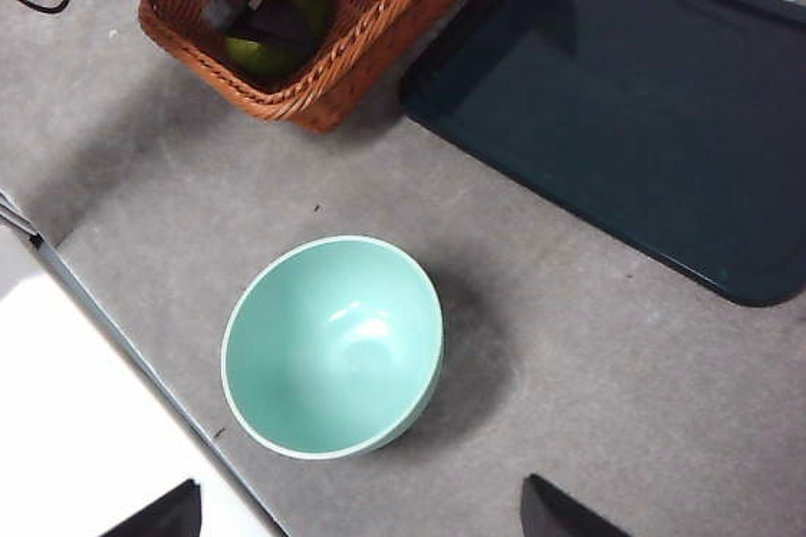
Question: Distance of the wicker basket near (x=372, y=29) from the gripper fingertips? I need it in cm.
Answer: 33.3

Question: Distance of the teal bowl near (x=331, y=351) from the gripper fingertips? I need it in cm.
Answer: 26.1

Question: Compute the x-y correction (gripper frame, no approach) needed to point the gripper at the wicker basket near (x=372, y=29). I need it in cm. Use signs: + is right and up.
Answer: (0.7, 10.5)

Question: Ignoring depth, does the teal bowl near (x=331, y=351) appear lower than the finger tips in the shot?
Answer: no

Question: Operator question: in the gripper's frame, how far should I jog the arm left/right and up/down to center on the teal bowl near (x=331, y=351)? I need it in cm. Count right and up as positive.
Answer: (-1.8, -7.1)

